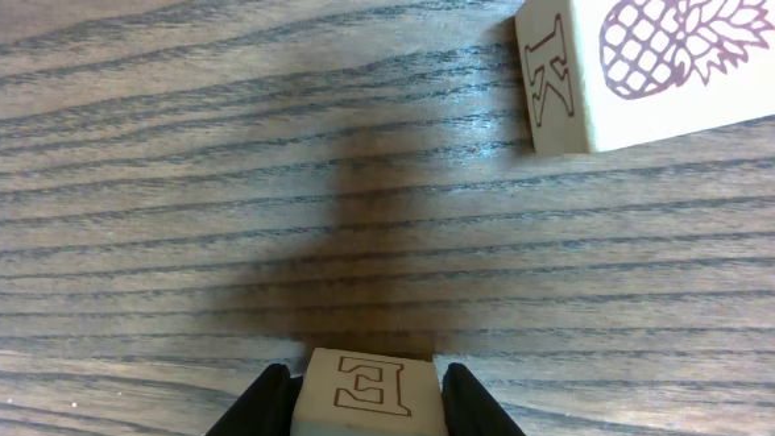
How far is the pineapple block at <650, 70> displaced sideways from the gripper fingers?
Answer: Right 1.8 inches
How much up or down, in gripper terms, separates the jaws' aim from the pineapple block at <650, 70>?
Answer: Up 2.6 inches
How far off are the gripper fingertips from the white cube at <369, 426>?
Answer: 0.7 inches
